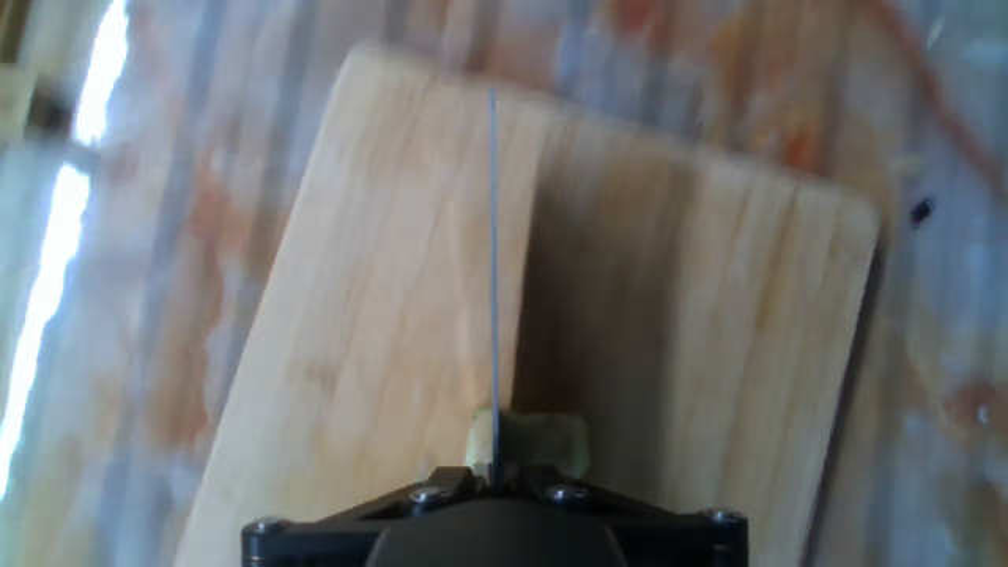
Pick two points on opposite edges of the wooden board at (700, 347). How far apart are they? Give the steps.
Actual span ≈ 13.3 cm
Edges: (525, 307), (841, 380)
Apparent span = √((841 - 525)² + (380 - 307)²) = 324 px
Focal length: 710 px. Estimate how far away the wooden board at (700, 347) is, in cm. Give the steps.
Distance from the camera = focal length · actual span / apparent span = 710 · 13.3 / 324 = 29.1 cm
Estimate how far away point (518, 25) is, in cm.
32.0
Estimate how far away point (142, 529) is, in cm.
29.3
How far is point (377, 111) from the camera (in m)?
0.296
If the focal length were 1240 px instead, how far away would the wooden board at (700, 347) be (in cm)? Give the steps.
Distance from the camera = focal length · actual span / apparent span = 1240 · 13.3 / 324 = 50.9 cm
